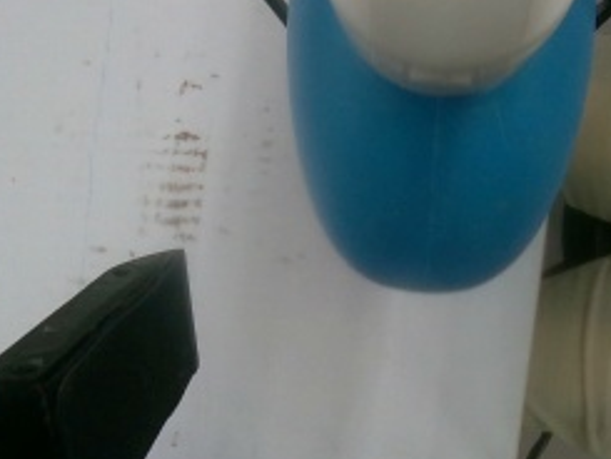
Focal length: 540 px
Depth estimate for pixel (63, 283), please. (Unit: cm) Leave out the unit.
38.7
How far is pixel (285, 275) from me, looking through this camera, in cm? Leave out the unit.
35.8
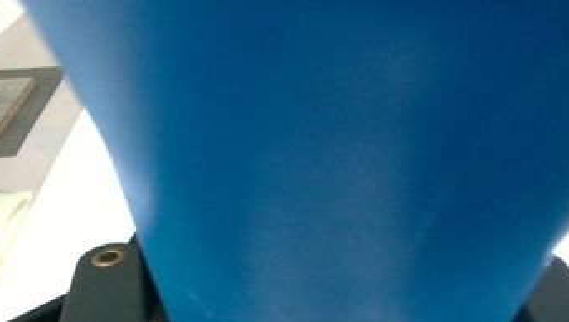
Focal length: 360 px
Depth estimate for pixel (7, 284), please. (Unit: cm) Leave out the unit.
16.1
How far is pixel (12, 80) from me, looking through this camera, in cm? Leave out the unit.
150.6
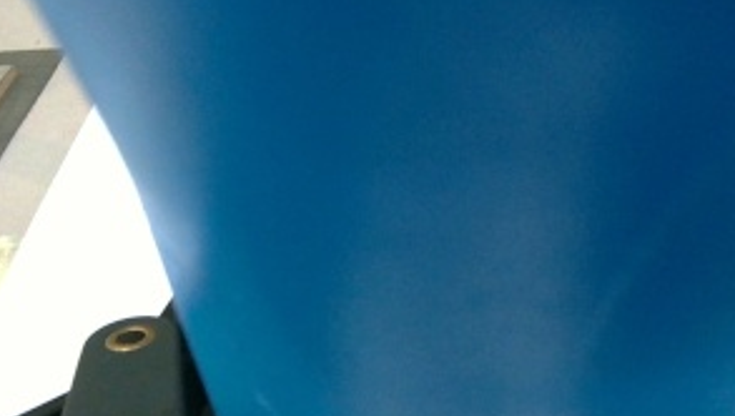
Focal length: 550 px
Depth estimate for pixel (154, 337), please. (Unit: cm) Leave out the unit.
7.8
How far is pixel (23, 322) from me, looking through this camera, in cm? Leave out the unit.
18.4
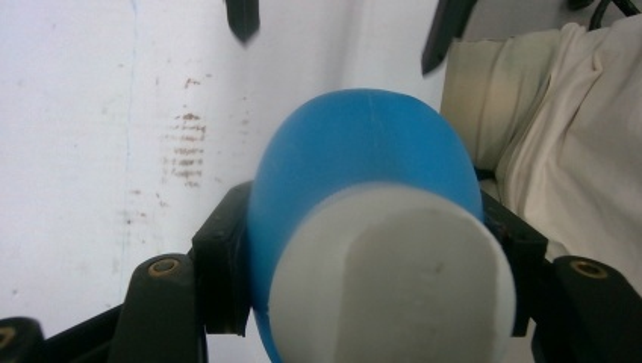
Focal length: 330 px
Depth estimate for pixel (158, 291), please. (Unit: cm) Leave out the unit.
6.3
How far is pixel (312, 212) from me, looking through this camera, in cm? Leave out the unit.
6.4
